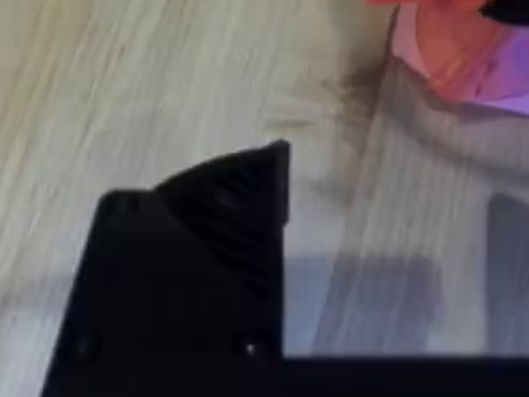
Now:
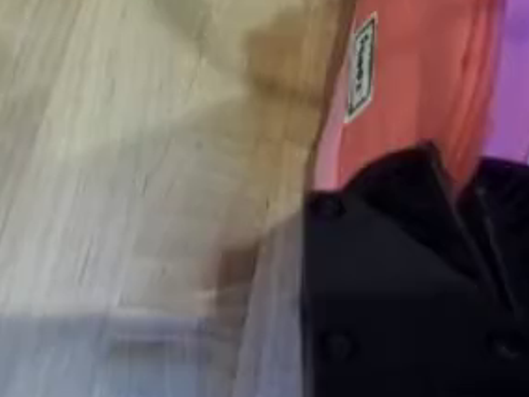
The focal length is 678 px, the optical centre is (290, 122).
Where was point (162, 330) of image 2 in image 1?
[307, 113]
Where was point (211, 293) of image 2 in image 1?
[346, 90]
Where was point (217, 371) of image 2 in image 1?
[349, 147]
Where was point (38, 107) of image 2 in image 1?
out of view
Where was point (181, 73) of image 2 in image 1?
out of view
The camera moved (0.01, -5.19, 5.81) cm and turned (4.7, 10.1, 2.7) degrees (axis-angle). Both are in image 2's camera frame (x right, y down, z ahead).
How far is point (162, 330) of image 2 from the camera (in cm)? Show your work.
In image 1: (307, 113)
Lens distortion: small
Without the rotation = (307, 113) rotated by (-4.7, -10.1, -2.7) degrees = (187, 171)
Shift in y = 171 - 330 = -159 px
Pixels from centre = 171 - 122 = 49 px
Depth = (focal length * move down - pixels from centre * move ahead) / shift = (678 * (-5.19) - 49 * 5.81) / (-159) = (-3518.82 - 284.69) / (-159) = -3803.51 / (-159) = 23.9 cm
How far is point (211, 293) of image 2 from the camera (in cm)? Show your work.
In image 1: (346, 90)
Lens distortion: small
Without the rotation = (346, 90) rotated by (-4.7, -10.1, -2.7) degrees = (226, 146)
Shift in y = 146 - 293 = -147 px
Pixels from centre = 146 - 122 = 24 px
Depth = (focal length * move down - pixels from centre * move ahead) / shift = (678 * (-5.19) - 24 * 5.81) / (-147) = (-3518.82 - 139.44) / (-147) = -3658.26 / (-147) = 24.9 cm
